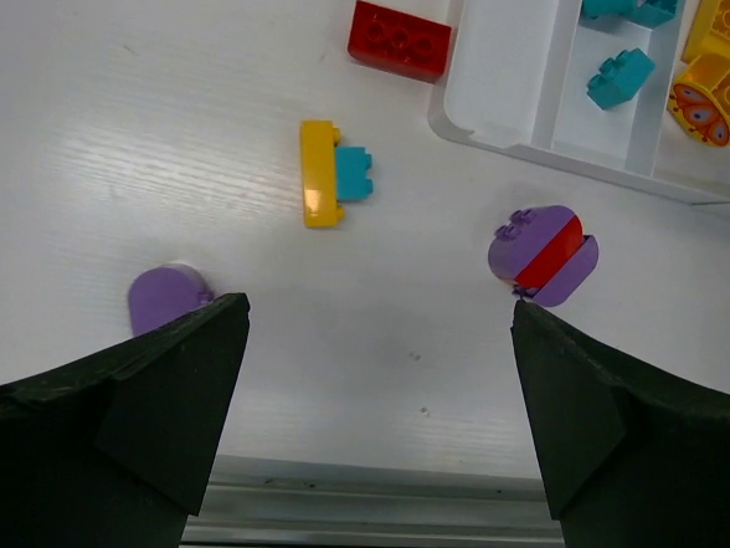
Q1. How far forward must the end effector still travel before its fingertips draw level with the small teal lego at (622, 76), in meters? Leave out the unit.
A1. 0.223

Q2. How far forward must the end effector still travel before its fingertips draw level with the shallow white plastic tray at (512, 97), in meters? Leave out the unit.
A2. 0.225

